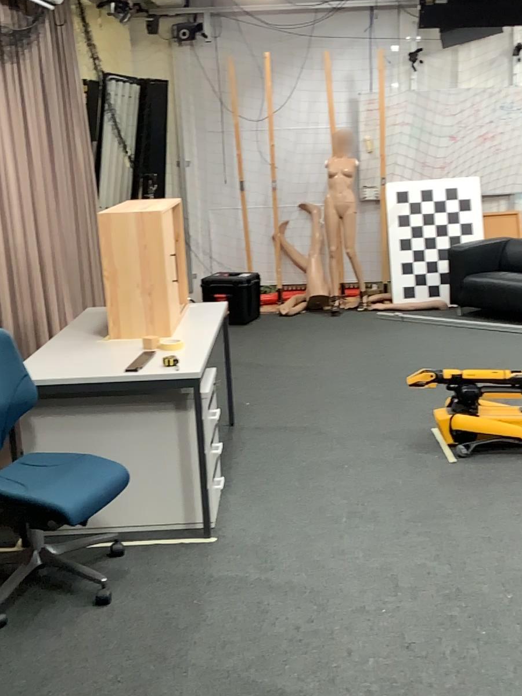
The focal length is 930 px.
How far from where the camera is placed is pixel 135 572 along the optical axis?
361cm

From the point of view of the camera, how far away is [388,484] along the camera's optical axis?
438 cm

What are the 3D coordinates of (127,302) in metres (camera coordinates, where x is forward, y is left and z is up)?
(4.36, 0.62, 0.21)

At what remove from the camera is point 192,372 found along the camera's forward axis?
12.7 feet

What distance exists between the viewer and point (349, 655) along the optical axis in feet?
9.69

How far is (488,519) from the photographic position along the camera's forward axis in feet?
12.9

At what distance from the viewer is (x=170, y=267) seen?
14.8 ft

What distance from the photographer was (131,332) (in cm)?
435

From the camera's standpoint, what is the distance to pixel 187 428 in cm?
382

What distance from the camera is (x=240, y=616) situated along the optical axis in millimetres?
3241

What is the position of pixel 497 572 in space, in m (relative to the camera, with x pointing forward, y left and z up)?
(3.45, -0.89, -0.85)

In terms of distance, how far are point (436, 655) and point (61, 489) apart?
1.43 meters

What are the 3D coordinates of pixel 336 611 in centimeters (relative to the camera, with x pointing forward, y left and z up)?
(323, -26, -93)
